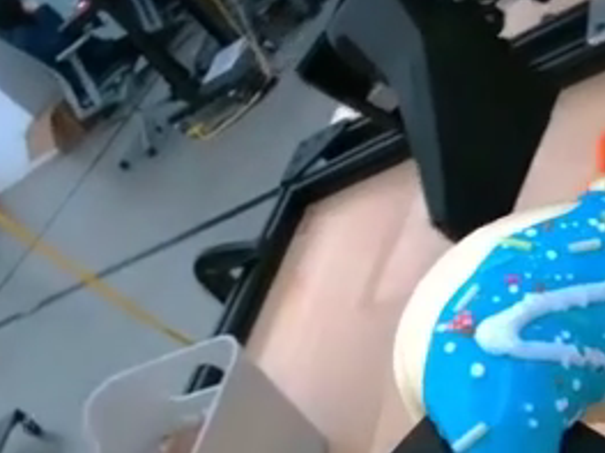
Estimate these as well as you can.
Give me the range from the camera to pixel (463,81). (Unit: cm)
roughly 17.6 centimeters

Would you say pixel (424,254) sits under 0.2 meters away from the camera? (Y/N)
N

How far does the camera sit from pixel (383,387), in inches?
roughly 16.3 inches

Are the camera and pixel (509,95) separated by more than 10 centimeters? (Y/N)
Y

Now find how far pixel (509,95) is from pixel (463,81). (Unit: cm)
roughly 1.6 centimeters

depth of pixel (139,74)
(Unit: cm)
roughly 521.2 centimeters

